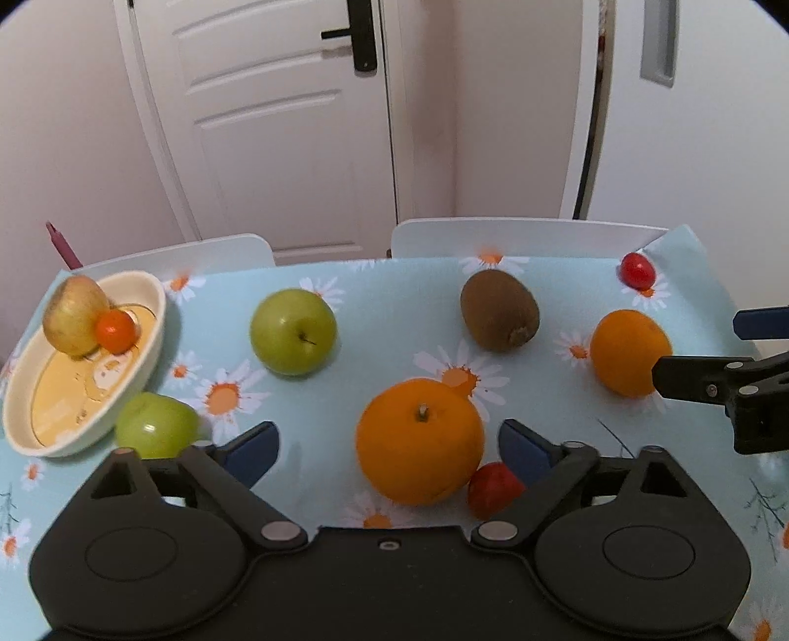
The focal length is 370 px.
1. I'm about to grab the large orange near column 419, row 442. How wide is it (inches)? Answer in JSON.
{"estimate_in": 2.3}
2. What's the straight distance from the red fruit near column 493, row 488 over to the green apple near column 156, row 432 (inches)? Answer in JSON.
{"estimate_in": 6.7}
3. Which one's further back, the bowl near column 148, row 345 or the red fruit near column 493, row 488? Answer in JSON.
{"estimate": "bowl"}
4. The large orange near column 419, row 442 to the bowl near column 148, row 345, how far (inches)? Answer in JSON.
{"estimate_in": 7.6}
